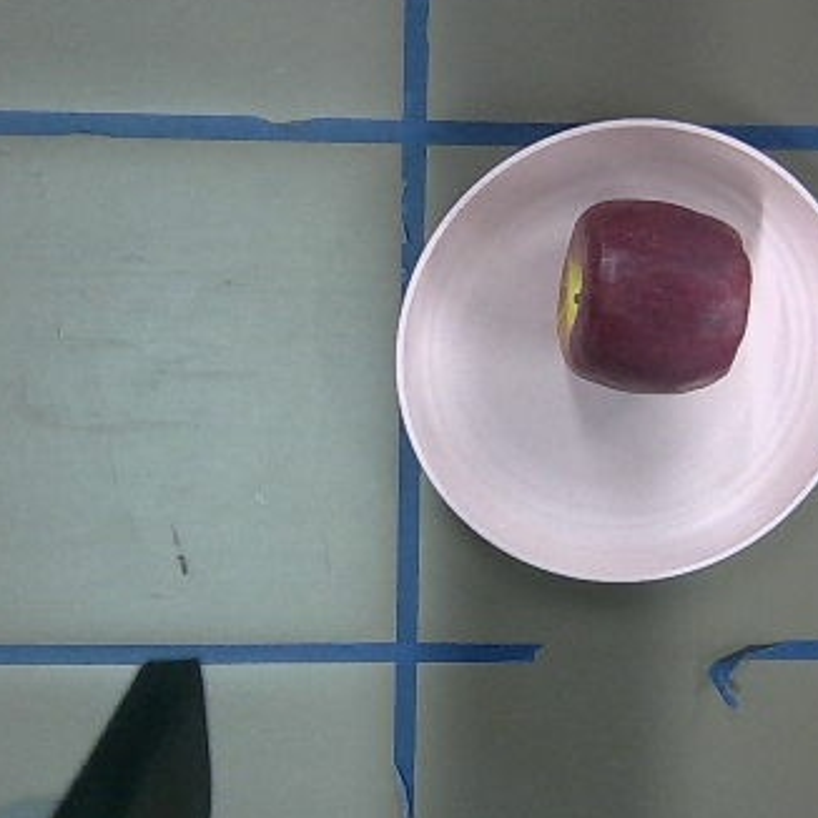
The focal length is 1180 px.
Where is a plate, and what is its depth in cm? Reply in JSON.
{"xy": [593, 480], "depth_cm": 52.8}
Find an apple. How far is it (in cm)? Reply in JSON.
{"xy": [656, 292], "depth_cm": 43.1}
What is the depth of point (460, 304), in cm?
50.1
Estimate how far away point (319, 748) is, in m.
0.561
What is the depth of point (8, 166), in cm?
48.5
